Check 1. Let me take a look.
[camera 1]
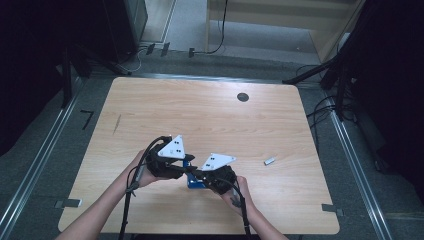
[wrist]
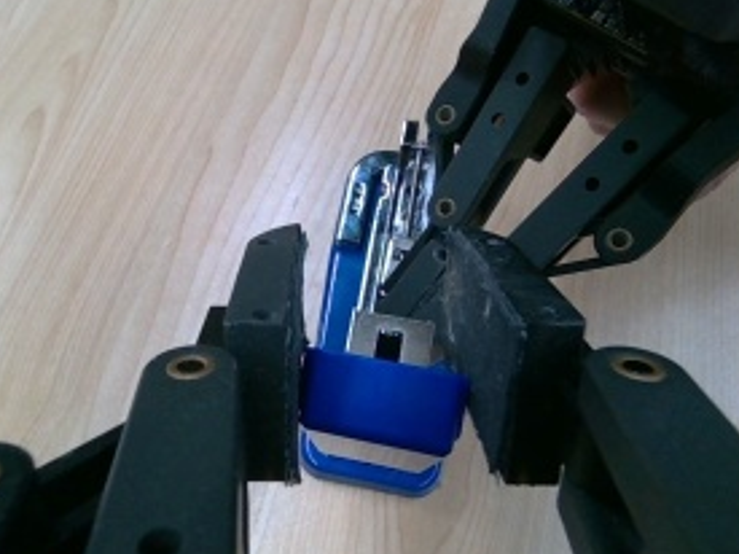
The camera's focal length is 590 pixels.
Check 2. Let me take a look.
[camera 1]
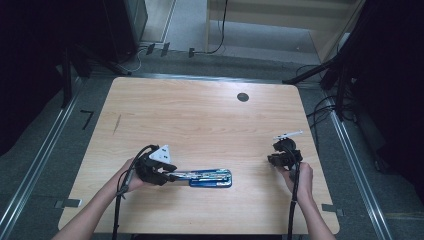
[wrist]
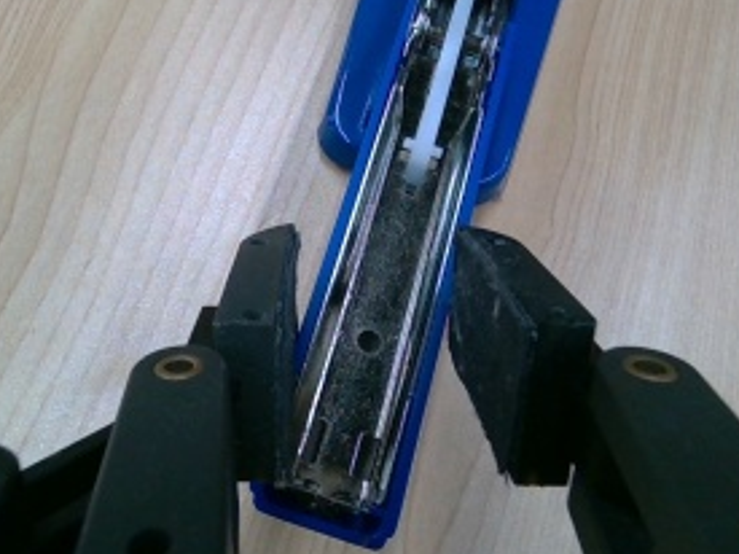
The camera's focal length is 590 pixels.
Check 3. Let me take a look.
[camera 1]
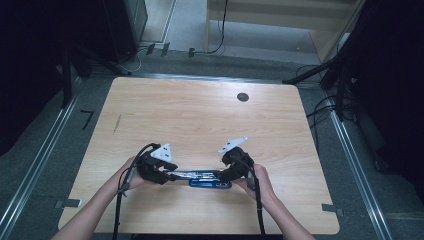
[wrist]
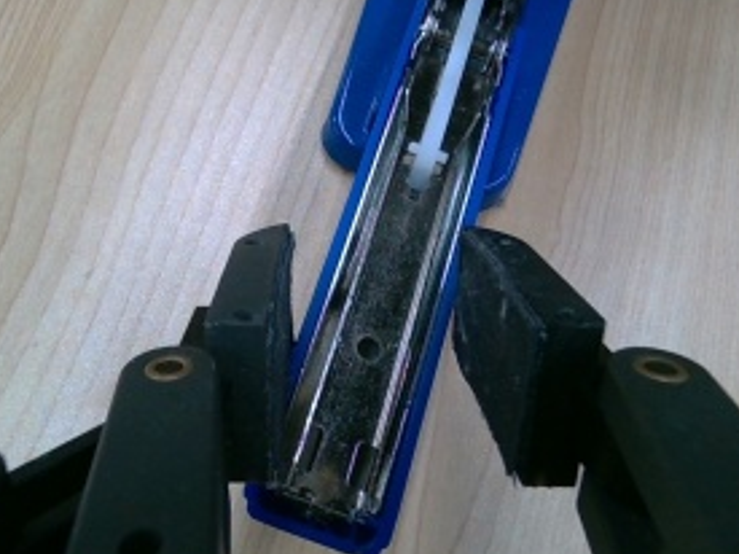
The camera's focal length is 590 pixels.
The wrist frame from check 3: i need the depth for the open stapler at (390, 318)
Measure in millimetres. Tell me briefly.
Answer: I'd say 97 millimetres.
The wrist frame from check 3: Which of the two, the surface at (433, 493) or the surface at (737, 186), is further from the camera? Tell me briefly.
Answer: It would be the surface at (737, 186).
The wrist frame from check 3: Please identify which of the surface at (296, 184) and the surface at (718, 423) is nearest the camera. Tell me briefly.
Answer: The surface at (718, 423) sits closer.
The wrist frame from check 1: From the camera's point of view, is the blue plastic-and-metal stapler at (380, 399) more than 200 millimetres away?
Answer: no
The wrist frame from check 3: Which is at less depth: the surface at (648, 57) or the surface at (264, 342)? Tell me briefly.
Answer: I'd say the surface at (264, 342).
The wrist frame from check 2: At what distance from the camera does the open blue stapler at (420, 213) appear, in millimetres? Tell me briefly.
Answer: It's roughly 103 millimetres from the lens.
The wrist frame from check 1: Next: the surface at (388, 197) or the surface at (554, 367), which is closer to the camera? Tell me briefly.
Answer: The surface at (554, 367) is closest.
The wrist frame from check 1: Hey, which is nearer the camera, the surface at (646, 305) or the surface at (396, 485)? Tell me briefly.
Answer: The closer one is the surface at (396, 485).
